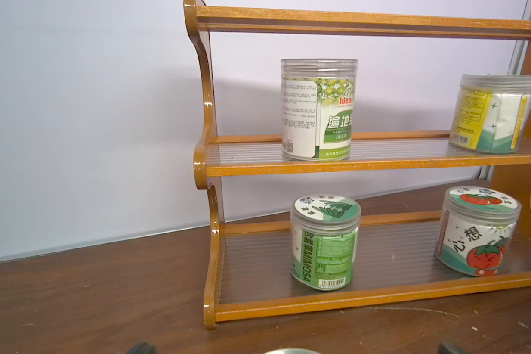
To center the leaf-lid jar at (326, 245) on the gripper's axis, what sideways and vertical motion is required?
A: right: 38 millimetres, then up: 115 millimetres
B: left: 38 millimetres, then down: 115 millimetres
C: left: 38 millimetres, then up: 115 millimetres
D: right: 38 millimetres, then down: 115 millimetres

D

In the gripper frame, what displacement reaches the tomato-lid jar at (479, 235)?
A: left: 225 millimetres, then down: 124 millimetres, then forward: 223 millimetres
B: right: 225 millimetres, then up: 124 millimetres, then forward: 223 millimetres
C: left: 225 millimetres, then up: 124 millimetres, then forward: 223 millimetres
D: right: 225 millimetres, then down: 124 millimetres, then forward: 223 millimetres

D

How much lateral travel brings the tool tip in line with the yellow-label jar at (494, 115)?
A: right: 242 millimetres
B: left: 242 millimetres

A

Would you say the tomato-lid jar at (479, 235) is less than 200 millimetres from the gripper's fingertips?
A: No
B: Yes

A

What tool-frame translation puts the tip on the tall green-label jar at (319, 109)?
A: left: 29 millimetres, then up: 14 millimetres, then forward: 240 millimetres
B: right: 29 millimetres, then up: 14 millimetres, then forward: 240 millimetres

B

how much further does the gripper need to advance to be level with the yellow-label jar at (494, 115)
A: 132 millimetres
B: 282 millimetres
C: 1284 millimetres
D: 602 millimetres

B

